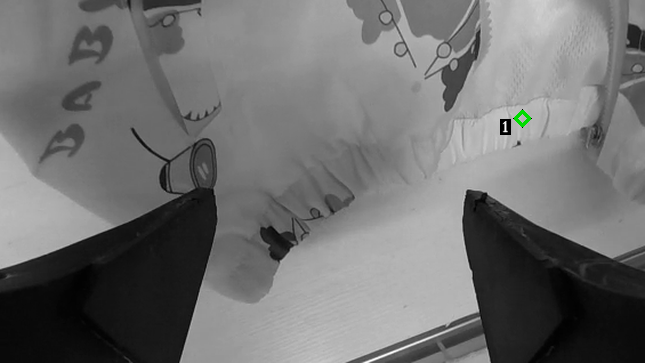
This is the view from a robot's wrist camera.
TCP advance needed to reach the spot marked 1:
0.086m
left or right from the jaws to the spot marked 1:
right
